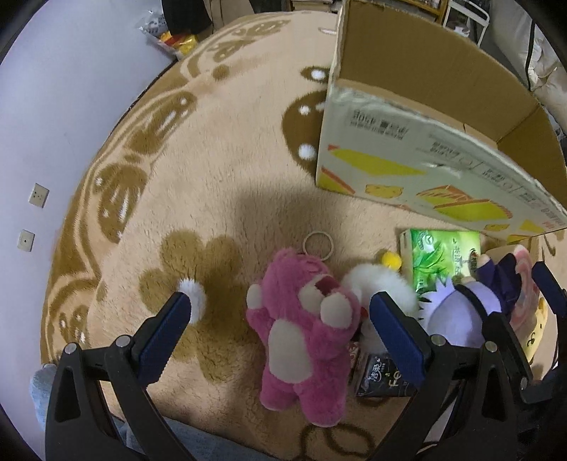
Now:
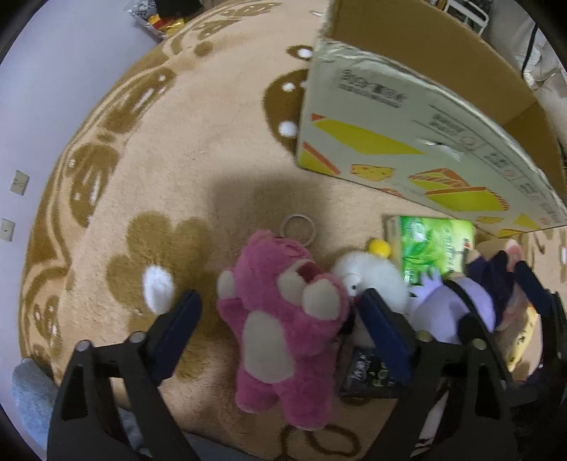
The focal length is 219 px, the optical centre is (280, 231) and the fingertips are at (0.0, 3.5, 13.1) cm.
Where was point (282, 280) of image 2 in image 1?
[303, 292]
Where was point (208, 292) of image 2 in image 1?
[238, 302]
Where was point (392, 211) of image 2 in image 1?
[404, 224]
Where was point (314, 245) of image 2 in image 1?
[332, 259]
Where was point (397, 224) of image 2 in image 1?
[408, 237]
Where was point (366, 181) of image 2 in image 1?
[379, 198]
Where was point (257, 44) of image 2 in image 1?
[272, 67]
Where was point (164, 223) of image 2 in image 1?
[195, 240]
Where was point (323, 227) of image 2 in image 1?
[340, 242]
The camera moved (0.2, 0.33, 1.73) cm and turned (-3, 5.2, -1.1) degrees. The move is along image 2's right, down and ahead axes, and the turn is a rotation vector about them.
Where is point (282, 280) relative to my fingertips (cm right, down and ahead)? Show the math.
Same point in image 1: (303, 292)
Lens distortion: small
Without the rotation = (303, 292) rotated by (3, -5.2, 1.1) degrees = (282, 280)
Parallax in x = 282 − 282 = 0 px, too small to triangulate
Depth by eye ≈ 10.3 cm
Right of the camera = (x − centre x) × depth / focal length = (282 − 280) × 10.3 / 219 = 0.1 cm
Down from the camera = (y − centre y) × depth / focal length = (280 − 231) × 10.3 / 219 = 2.3 cm
Offset = (right, down, depth) − fingertips = (0.1, 2.3, 10.3) − (0.0, 3.5, 13.1) = (0.1, -1.2, -2.8) cm
Between the fingers? no
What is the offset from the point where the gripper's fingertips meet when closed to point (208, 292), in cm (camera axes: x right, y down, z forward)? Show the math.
Same point in image 1: (238, 302)
Lens distortion: small
Without the rotation = (238, 302) rotated by (3, -5.2, 1.1) degrees = (217, 290)
Parallax in x = 217 − 208 = 9 px, too small to triangulate
Depth by eye ≈ 14.2 cm
Right of the camera ≈ -5.0 cm
Down from the camera ≈ 4.2 cm
Offset = (right, down, depth) − fingertips = (-5.0, 4.2, 14.2) − (0.0, 3.5, 13.1) = (-5.0, 0.7, 1.1) cm
Between the fingers? maybe
